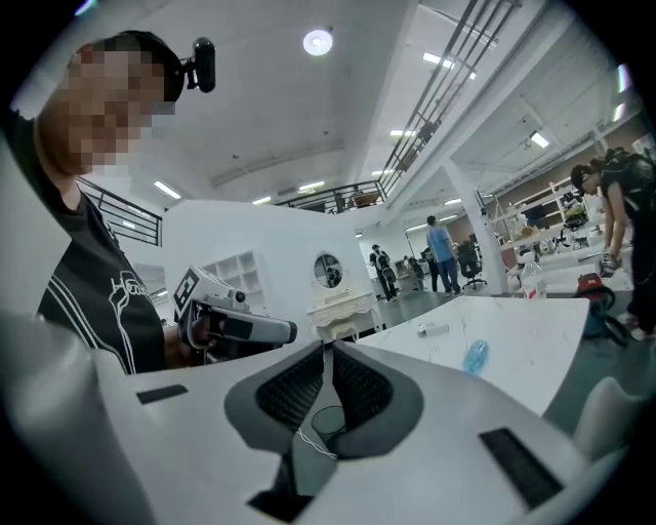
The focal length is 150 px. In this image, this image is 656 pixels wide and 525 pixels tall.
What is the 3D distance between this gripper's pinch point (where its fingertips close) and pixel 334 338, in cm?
217.2

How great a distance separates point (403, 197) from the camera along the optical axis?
347.3cm

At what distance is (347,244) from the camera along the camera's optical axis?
102.16 inches

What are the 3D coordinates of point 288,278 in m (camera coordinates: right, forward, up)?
(-0.617, 2.473, -0.191)

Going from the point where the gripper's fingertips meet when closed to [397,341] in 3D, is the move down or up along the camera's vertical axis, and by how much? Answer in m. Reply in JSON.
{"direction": "down", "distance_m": 0.263}

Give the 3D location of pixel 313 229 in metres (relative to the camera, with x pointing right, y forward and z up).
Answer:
(-0.229, 2.595, 0.639)

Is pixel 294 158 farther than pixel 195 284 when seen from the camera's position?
Yes

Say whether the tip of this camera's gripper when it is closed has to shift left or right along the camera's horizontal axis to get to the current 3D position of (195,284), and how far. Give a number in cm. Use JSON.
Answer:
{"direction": "left", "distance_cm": 15.9}

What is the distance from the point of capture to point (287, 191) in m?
6.769

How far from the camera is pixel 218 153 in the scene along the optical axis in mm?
3771

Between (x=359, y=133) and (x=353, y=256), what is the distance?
14.682 ft

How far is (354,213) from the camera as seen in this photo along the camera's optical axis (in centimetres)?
428.0

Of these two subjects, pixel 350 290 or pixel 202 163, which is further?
pixel 202 163

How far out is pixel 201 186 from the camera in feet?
14.167

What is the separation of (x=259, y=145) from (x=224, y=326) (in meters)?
6.137

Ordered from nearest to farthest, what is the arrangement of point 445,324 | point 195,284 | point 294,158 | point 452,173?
1. point 195,284
2. point 445,324
3. point 452,173
4. point 294,158

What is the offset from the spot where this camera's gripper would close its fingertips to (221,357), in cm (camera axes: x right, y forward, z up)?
(-12.4, 5.0, -6.1)

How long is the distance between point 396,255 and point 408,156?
11.034 feet

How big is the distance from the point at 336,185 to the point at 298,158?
261.3 cm

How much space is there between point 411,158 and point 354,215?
211.2cm

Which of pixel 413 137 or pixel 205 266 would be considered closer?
pixel 205 266

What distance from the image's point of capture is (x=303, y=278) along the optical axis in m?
2.486

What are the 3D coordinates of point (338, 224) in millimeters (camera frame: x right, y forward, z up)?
(213, 2647, 743)

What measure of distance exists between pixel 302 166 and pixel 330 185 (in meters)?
1.824

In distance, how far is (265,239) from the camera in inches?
99.35

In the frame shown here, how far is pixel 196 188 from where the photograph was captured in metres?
4.068

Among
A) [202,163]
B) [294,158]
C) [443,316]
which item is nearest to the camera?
[443,316]
